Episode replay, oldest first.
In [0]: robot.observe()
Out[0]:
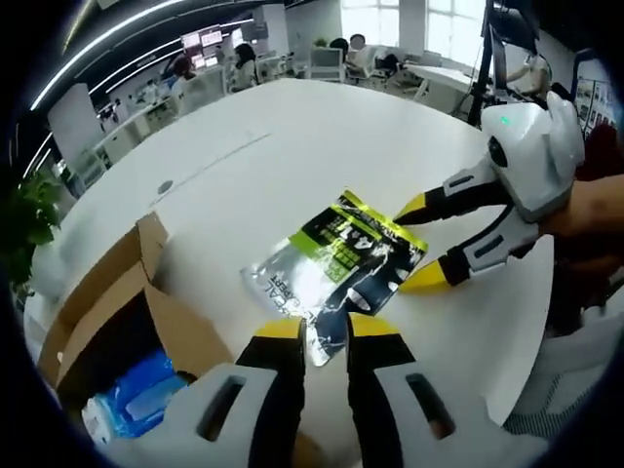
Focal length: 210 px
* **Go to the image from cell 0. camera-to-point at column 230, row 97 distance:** 711 mm.
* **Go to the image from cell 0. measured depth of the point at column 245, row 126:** 438 mm.
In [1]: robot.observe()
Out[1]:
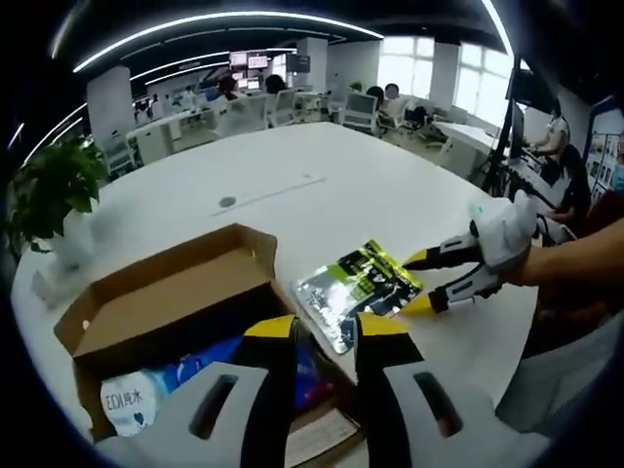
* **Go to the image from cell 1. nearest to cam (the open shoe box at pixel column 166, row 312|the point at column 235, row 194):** The open shoe box at pixel column 166, row 312.
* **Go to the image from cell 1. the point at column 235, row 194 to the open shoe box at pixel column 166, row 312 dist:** 346 mm.
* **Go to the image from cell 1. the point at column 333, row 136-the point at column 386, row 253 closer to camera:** The point at column 386, row 253.
